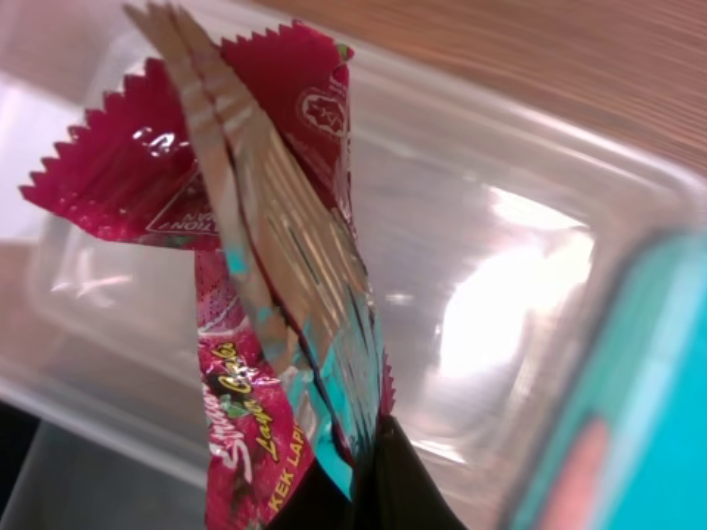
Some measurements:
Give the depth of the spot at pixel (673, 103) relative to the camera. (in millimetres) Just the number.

267

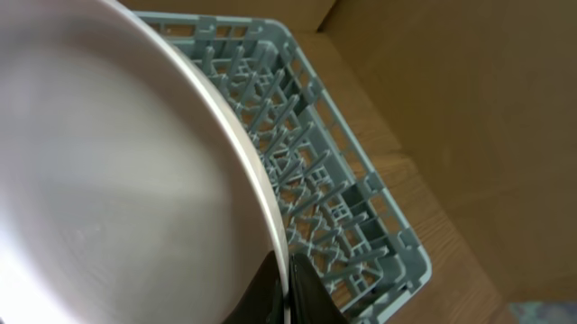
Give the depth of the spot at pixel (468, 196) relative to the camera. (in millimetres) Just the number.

598

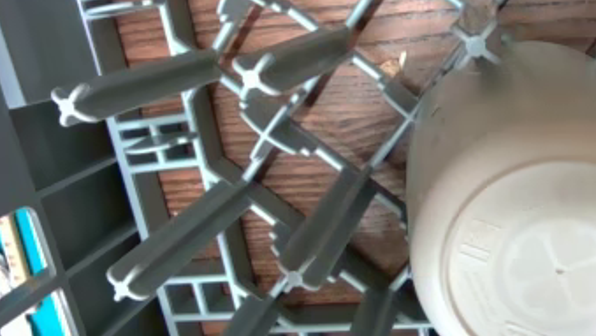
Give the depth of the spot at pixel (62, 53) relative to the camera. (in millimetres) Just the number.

221

